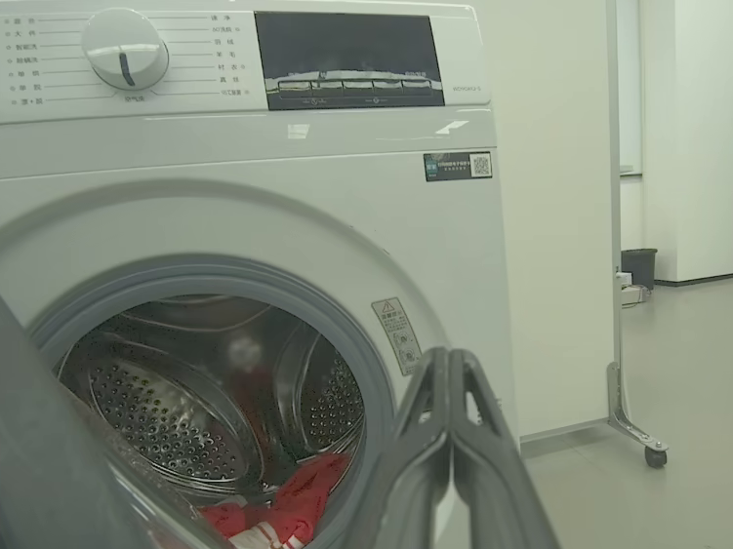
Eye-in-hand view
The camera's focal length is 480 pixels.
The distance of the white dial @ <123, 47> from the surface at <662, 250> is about 131 in.
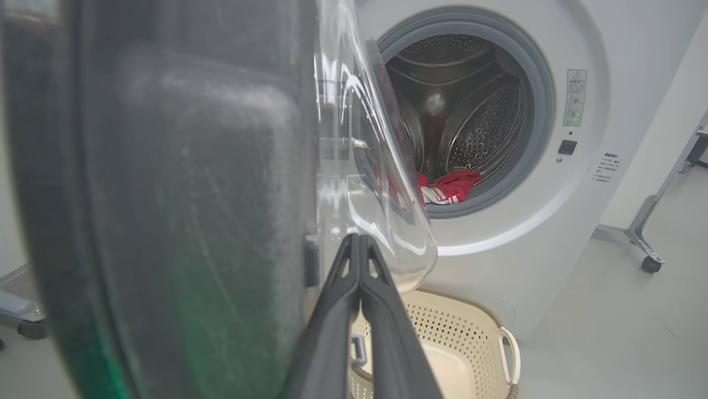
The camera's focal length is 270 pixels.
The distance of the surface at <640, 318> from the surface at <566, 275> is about 19 in.
